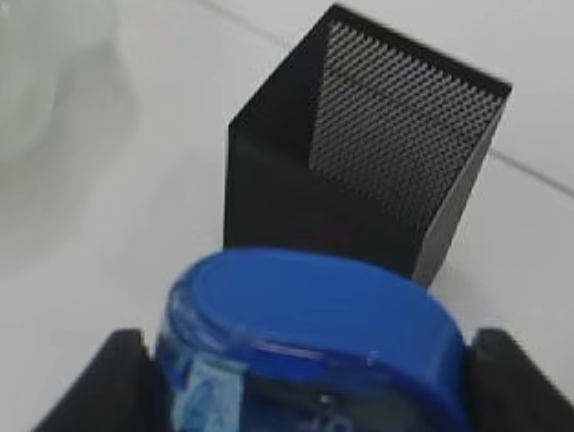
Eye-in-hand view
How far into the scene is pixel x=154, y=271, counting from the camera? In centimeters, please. Depth: 38.1 centimeters.
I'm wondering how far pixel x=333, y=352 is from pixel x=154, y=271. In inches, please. Estimated: 11.2 inches.
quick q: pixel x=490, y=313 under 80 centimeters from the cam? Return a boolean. True
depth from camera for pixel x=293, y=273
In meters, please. Close to 0.110 meters.
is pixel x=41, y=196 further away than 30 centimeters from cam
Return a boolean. True
